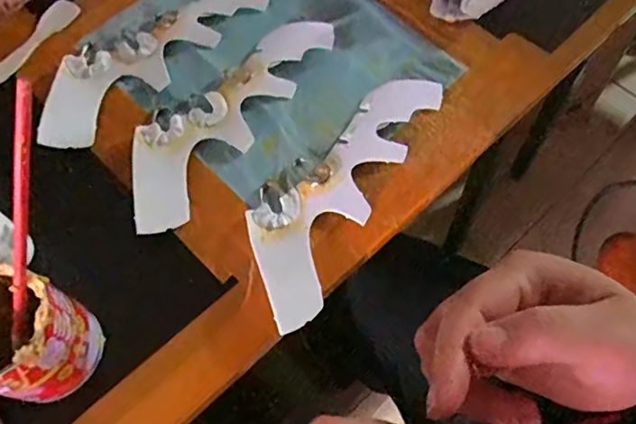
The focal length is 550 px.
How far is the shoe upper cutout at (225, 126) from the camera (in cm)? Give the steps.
Edge pixels: (315, 21), (136, 232)
Physical span ≈ 20.8 cm
Span in pixels = √((315 - 136)² + (232 - 21)²) = 277 px
Depth = focal length · physical span / span in pixels = 550 · 20.8 / 277 = 41.3 cm
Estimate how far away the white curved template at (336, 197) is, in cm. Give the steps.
Edge pixels: (429, 81), (280, 335)
Physical span ≈ 21.1 cm
Span in pixels = √((429 - 280)² + (335 - 81)²) = 294 px
Depth = focal length · physical span / span in pixels = 550 · 21.1 / 294 = 39.5 cm
